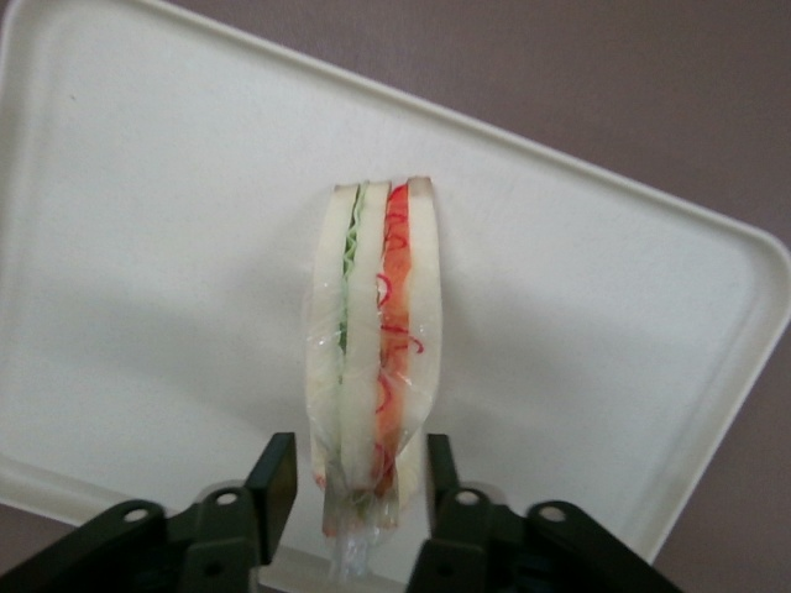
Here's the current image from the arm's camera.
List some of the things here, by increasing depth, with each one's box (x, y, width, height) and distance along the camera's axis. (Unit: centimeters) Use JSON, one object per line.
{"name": "plastic wrapped sandwich", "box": [307, 178, 134, 401], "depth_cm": 16.3}
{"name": "white tray", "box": [0, 0, 791, 566], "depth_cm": 22.8}

